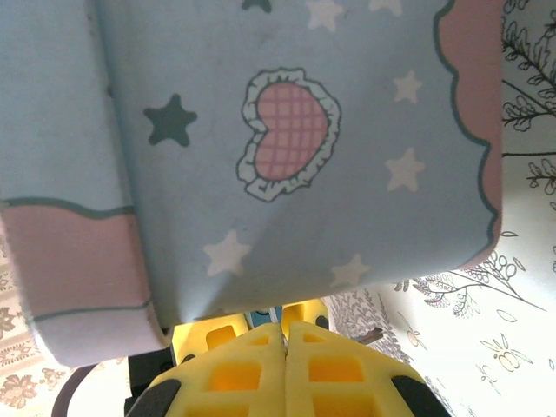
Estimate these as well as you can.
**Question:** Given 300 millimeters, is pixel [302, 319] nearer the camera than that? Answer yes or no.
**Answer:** yes

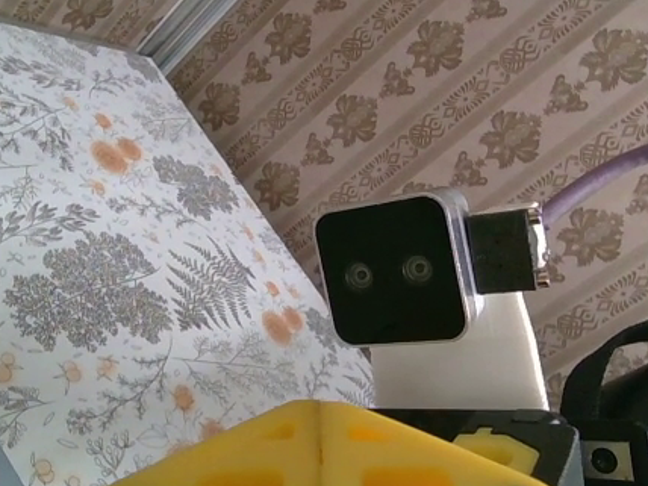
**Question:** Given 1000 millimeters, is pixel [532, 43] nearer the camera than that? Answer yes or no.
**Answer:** yes

